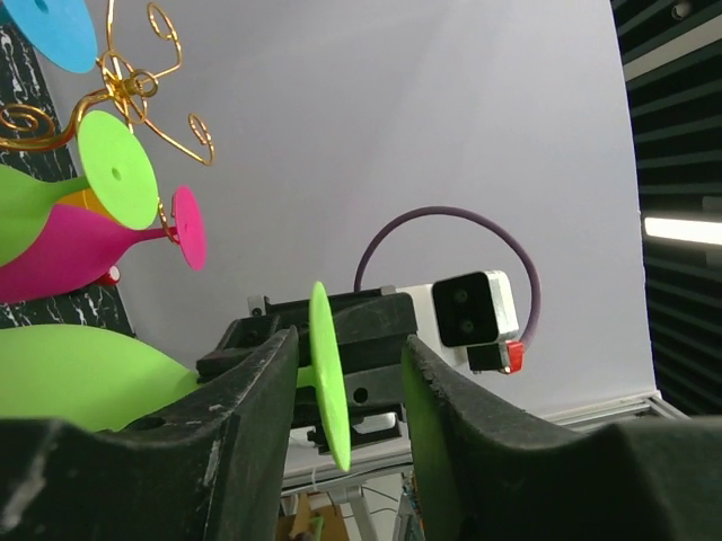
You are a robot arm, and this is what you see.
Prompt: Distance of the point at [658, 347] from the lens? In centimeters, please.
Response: The depth is 329.7cm.

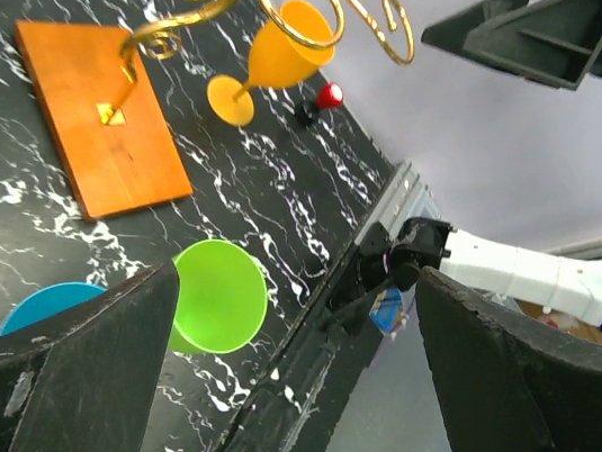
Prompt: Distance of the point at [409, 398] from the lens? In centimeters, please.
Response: The depth is 66.9cm.

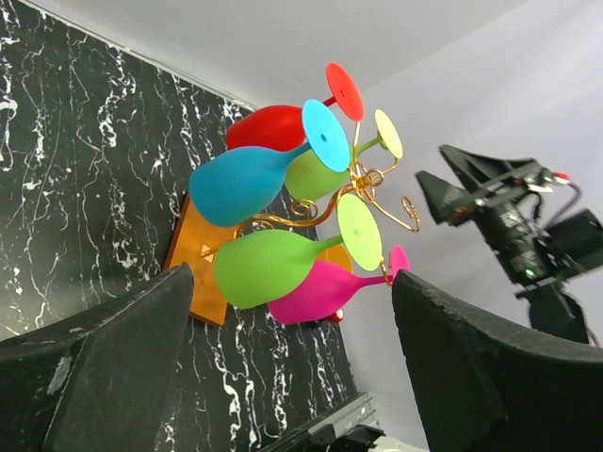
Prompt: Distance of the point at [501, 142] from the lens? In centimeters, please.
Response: The depth is 75.3cm.

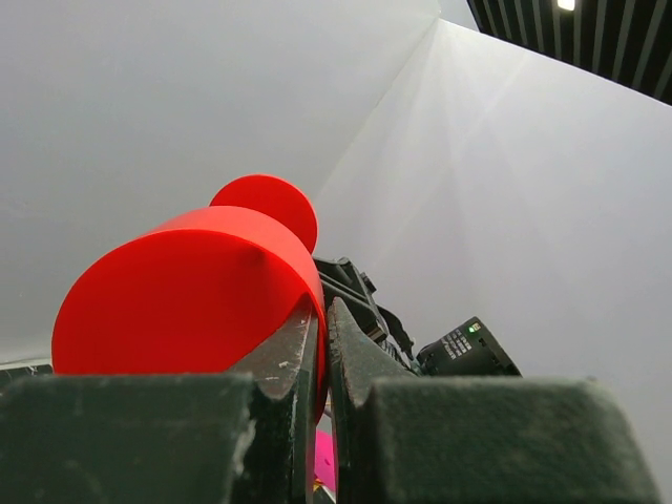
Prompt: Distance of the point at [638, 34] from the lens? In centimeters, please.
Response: The depth is 221.0cm.

